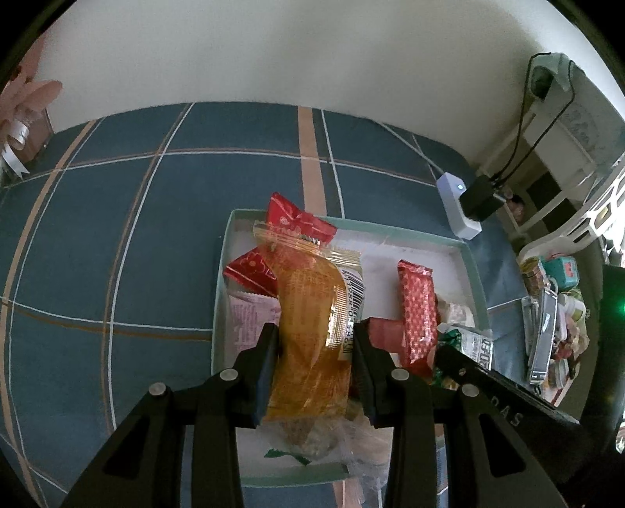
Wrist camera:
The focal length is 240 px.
**Question:** What depth does the camera see the point at (215,346) at?
**Answer:** 15.7 centimetres.

**Question:** Between the point at (116,165) and the point at (215,346), how far is it?
**Answer:** 29.1 centimetres.

**Question:** Judging from the image, how far is the point at (167,145) from the point at (211,202)?
**Answer:** 13.7 centimetres.

**Question:** How do the point at (116,165) and the point at (195,367) compare, which is closer to the camera?
**Answer:** The point at (195,367).

**Question:** What's the range from the camera to the point at (491,162)?
**Answer:** 45.5 centimetres.

**Question:** How far back from the lens is the point at (167,145)?
**Answer:** 26.0 centimetres.

**Question:** What's the 3D distance the point at (452,298) to the point at (195,367)?
**Answer:** 29.3 centimetres.

**Question:** How far away from the viewer does the point at (211,202) sit?
**Answer:** 23.9 centimetres.

